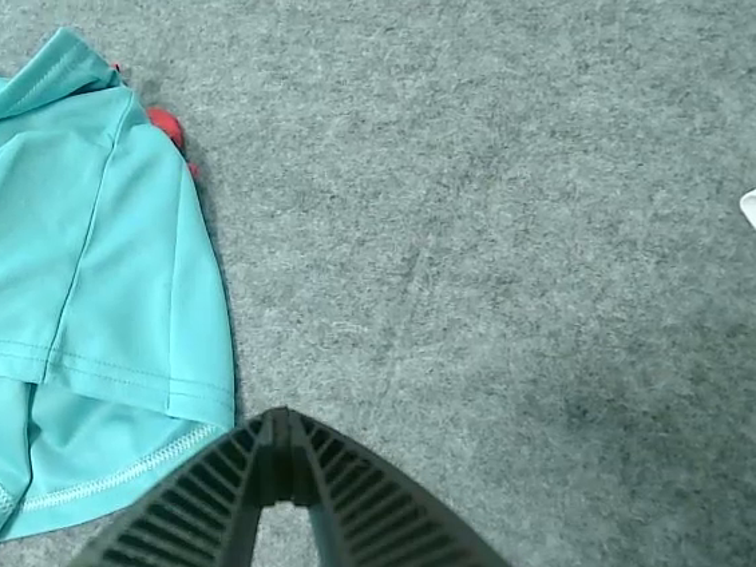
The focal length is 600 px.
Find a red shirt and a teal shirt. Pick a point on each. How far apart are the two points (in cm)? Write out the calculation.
Red shirt: pixel (167, 127), depth ≈ 33.4 cm
Teal shirt: pixel (48, 280), depth ≈ 29.6 cm
Offset across the image ≈ 9.9 cm
Depth offset = 33.4 - 29.6 = 3.8 cm
Distance = √(offset across the image² + depth offset²) = √(9.9² + 3.8²) = 10.6 cm
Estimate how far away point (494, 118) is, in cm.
29.8
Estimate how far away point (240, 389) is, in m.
0.289
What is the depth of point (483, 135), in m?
0.296
